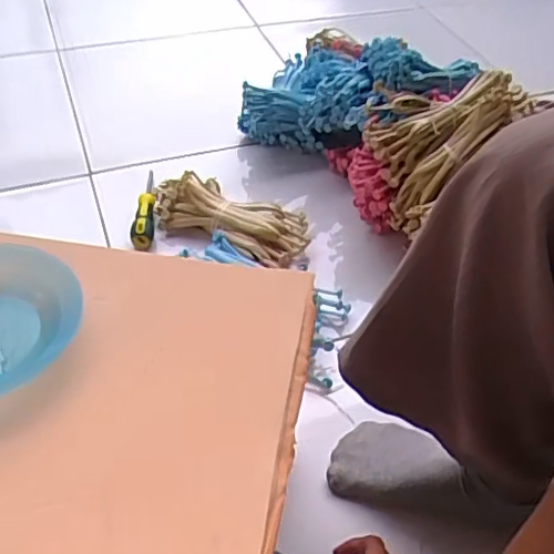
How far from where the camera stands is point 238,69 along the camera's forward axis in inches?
51.40

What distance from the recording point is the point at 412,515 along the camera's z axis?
59.2cm

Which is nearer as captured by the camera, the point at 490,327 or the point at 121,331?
the point at 490,327

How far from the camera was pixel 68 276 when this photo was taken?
17.61 inches

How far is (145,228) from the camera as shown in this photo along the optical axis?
0.808 m

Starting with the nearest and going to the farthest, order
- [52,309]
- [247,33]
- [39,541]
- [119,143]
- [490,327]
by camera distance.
[39,541] < [490,327] < [52,309] < [247,33] < [119,143]

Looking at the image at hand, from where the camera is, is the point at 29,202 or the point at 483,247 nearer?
the point at 483,247

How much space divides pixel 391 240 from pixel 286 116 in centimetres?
23.6

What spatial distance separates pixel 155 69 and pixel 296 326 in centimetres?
95.4

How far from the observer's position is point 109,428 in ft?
1.300

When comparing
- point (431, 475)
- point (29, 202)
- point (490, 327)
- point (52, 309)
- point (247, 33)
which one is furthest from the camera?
point (247, 33)

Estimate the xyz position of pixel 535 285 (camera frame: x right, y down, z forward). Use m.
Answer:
(0.150, 0.005, 0.359)

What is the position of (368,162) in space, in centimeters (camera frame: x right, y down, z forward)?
(11.5, -14.4, 78.4)

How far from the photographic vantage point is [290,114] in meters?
0.891

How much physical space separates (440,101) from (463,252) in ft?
1.507

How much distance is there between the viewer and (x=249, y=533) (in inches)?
13.73

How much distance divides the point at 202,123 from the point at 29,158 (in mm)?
410

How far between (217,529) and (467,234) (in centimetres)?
22.6

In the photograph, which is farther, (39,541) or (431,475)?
(431,475)

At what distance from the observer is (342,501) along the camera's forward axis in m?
0.610

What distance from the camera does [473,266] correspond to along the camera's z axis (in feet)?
1.257

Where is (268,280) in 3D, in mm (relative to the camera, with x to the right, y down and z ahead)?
(-6, 3, 465)

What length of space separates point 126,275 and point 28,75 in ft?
3.013
